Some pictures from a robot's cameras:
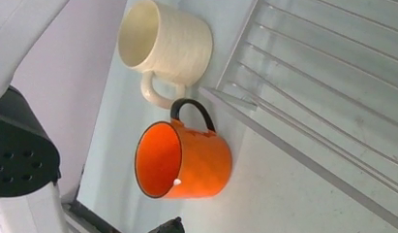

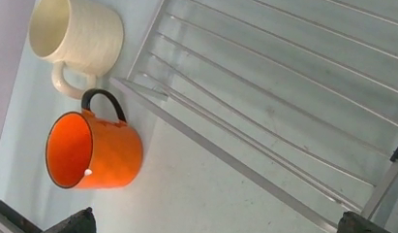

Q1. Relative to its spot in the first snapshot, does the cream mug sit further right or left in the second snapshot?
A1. left

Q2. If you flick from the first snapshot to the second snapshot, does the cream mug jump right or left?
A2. left

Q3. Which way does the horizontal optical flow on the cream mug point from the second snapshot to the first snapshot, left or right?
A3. right

